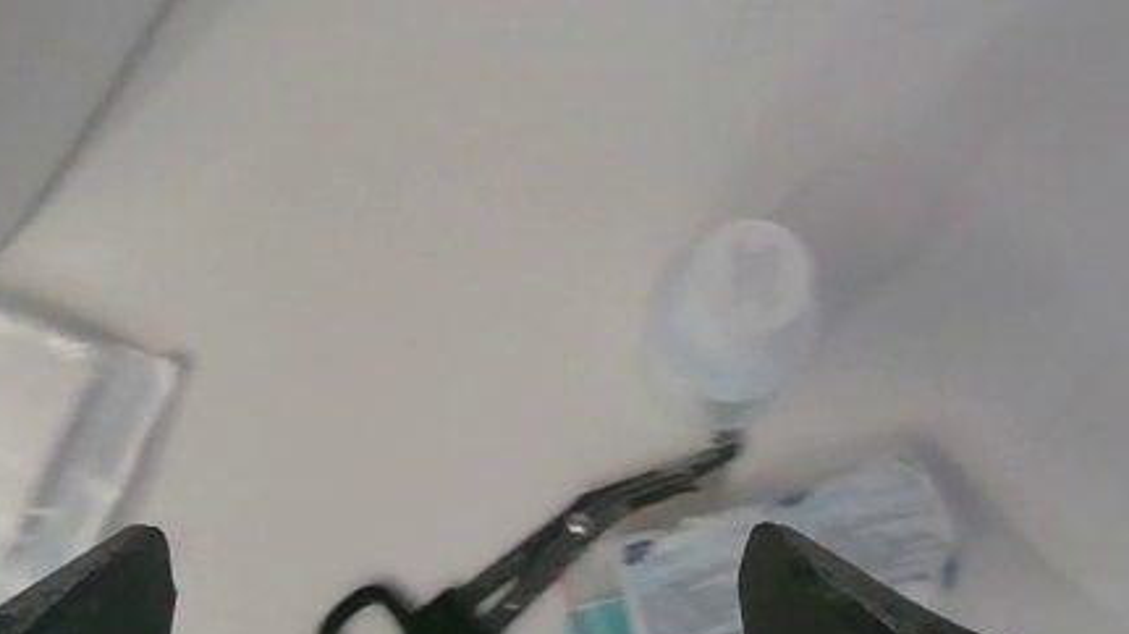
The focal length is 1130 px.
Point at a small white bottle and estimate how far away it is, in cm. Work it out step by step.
Pixel: (740, 297)
Endpoints: (673, 261), (790, 378)
Span in pixels = sqrt((790 - 673)^2 + (378 - 261)^2) = 165 px
Real span: about 4.2 cm
Depth = focal length * real span / span in pixels = 1130 * 4.2 / 165 = 28.8 cm
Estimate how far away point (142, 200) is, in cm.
38.8
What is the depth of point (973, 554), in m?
0.345
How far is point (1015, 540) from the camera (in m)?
0.345
